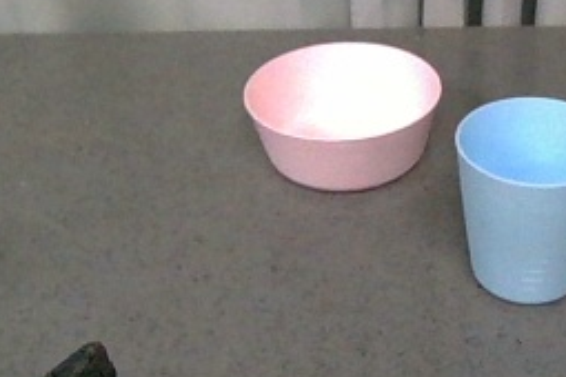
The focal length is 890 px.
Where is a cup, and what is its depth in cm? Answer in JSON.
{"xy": [533, 154], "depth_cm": 45.8}
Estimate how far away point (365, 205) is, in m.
0.507
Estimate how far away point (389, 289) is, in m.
0.446
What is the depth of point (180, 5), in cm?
70.8
